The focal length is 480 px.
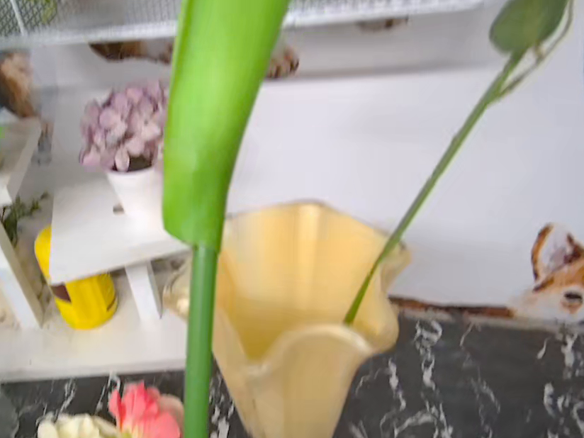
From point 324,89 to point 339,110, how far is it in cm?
2.5

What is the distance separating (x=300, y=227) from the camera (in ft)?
1.16

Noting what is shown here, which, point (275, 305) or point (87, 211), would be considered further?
point (87, 211)

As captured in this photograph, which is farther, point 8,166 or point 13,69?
point 13,69

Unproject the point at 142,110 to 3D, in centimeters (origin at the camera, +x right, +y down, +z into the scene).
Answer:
(-13.0, -8.6, 40.3)

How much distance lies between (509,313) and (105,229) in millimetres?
470

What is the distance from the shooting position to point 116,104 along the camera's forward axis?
399 mm

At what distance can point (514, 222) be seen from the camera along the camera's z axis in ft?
1.81

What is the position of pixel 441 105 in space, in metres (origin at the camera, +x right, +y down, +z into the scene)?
(0.132, -0.094, 0.501)

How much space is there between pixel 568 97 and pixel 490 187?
9.3cm

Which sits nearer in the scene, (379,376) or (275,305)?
(275,305)

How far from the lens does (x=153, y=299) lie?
0.55 meters

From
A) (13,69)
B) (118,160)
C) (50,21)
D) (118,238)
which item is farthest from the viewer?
(13,69)

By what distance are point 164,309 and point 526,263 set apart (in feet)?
1.36

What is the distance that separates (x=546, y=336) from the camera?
55.8cm

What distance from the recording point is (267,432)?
33.4 centimetres

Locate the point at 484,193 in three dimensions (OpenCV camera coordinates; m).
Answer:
(0.186, -0.019, 0.539)

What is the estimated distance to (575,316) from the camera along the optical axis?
597mm

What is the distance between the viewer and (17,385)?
503mm

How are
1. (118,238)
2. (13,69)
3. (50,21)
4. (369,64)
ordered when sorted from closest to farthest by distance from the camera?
(50,21), (118,238), (369,64), (13,69)

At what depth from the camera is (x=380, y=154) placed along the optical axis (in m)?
0.53

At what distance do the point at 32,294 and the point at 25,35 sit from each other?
307 mm

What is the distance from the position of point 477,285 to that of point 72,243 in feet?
1.49
